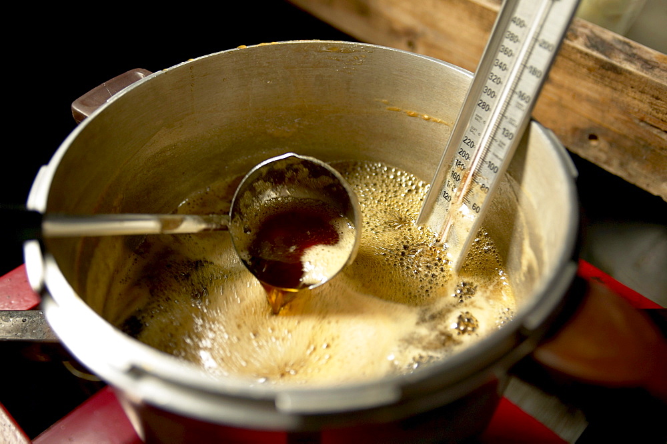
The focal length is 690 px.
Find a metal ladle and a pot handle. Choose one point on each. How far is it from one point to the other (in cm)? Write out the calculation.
Metal ladle: pixel (240, 222), depth ≈ 38.1 cm
Pot handle: pixel (105, 93), depth ≈ 37.7 cm
Difference in the image plane ≈ 10.1 cm
Depth difference = 38.1 − 37.7 = 0.4 cm
Straight-line distance = √(difference in the image plane² + depth difference²) = √(10.1² + 0.4²) = 10.1 cm
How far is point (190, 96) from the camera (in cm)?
38.7
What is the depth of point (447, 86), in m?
0.377
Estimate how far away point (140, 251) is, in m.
0.400
